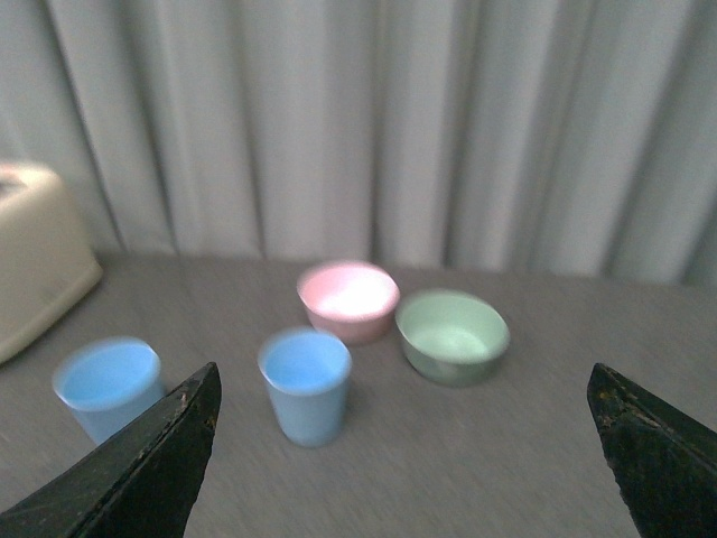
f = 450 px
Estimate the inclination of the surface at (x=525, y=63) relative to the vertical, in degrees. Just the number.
3

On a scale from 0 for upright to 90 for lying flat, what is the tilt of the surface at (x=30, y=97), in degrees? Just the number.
5

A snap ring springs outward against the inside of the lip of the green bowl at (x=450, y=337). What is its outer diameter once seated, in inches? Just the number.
4

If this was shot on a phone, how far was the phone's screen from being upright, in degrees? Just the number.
31

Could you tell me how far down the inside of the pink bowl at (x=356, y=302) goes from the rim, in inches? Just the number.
2

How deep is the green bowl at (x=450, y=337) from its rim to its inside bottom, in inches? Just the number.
2

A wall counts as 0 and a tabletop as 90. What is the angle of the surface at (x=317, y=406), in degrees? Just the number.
7

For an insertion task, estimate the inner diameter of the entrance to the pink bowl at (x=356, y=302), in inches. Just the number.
5

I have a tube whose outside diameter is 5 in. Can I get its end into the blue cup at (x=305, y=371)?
no

